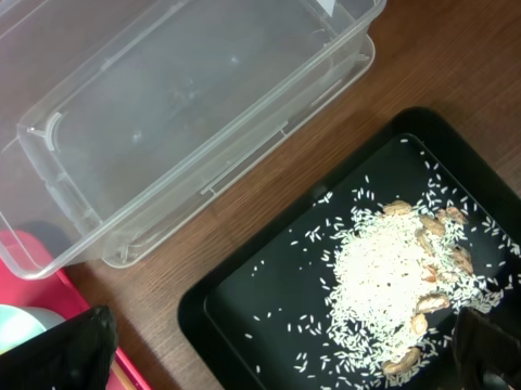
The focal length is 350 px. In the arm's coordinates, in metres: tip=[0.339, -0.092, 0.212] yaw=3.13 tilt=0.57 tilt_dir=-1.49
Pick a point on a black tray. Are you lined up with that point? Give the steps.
Black tray: at (255, 293)
Where the gripper would land: (300, 267)
Error right in the picture ~ -0.040 m
Error up in the picture ~ -0.023 m
Picture right, in the arm's axes = (cos(yaw), sin(yaw)) = (cos(3.13), sin(3.13)) = (-1.000, 0.012)
Picture up, in the arm's axes = (-sin(yaw), cos(yaw)) = (-0.012, -1.000)
Move = error right * picture right + error up * picture up = -0.040 * (-1.000, 0.012) + (-0.023) * (-0.012, -1.000) = (0.040, 0.023) m
Target = tip + move = (0.339, -0.092) + (0.040, 0.023) = (0.379, -0.069) m
Length of the move = sqrt(0.040**2 + 0.023**2) = 0.046 m
Lined up (within 0.02 m)? 0.046 >= 0.02, so no
